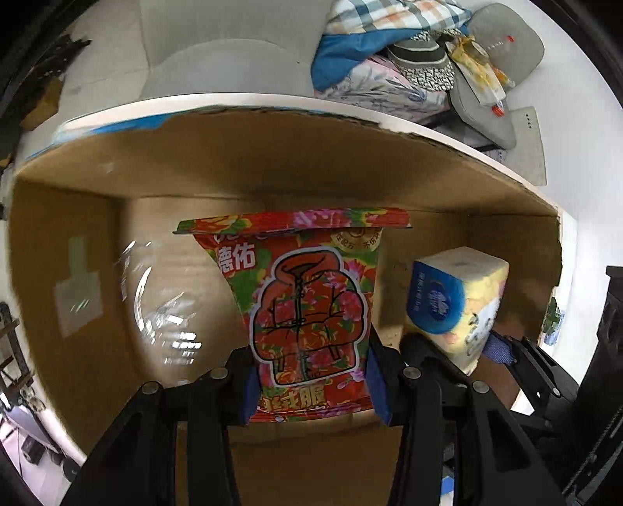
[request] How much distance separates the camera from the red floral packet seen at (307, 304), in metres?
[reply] 0.091 metres
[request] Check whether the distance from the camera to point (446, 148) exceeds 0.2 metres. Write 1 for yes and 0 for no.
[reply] 0
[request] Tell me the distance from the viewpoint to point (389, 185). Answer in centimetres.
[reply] 12.6 centimetres
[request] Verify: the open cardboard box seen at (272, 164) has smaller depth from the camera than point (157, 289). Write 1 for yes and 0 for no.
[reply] 1
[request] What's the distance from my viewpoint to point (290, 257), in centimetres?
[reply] 8.8 centimetres
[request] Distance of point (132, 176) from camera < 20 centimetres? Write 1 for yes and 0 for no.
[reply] 1
